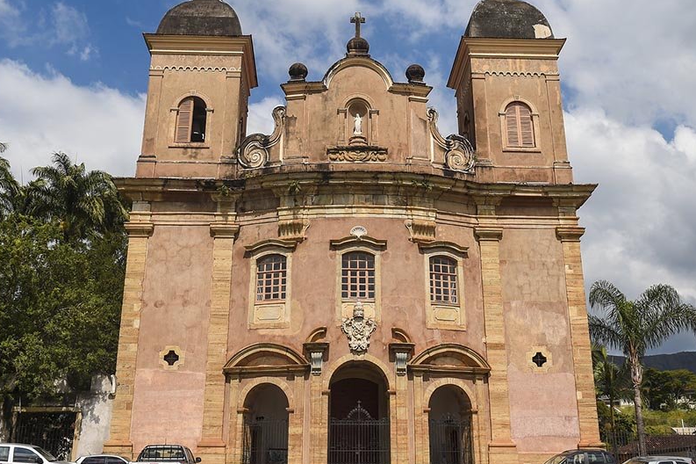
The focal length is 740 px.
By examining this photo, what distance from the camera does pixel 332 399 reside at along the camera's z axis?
25303 mm

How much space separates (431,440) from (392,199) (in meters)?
7.87

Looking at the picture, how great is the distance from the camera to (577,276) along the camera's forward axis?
25470mm

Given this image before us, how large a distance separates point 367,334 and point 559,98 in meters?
11.8

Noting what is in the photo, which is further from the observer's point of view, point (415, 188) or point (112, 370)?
point (112, 370)

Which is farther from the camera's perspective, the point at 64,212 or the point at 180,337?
the point at 64,212

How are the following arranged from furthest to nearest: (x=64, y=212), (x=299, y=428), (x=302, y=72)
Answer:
(x=64, y=212), (x=302, y=72), (x=299, y=428)

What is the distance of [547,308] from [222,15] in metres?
16.2

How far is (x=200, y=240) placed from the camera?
2558cm

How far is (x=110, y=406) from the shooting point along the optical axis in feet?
90.3

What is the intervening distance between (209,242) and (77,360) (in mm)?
7307

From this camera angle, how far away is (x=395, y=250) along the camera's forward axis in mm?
24556

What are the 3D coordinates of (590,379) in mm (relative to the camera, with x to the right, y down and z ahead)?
(7902, 4790, 24320)

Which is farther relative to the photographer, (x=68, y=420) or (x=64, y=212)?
(x=64, y=212)

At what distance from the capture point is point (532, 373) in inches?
961

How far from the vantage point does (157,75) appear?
27478 millimetres

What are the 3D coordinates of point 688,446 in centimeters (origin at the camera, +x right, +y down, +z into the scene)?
(1417, 892, 3105)

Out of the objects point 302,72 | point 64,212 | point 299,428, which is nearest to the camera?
point 299,428

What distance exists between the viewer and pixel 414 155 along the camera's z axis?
85.2 feet

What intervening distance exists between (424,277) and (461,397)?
4.09 metres

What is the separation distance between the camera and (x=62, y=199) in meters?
35.0

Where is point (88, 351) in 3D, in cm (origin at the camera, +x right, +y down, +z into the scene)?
(-1016, 465, 2936)

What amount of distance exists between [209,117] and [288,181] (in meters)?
4.44
